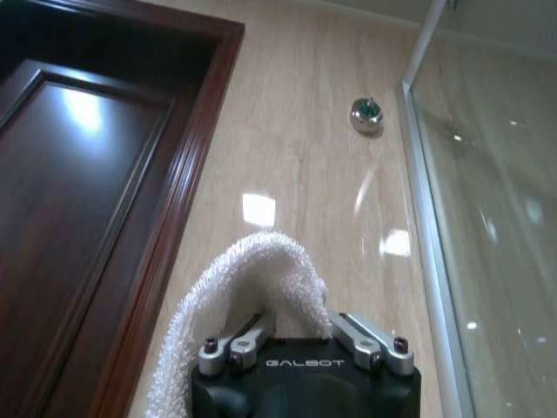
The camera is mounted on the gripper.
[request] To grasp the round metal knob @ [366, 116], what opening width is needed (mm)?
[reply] Roughly 94mm
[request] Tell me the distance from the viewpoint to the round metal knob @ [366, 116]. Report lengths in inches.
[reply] Roughly 32in
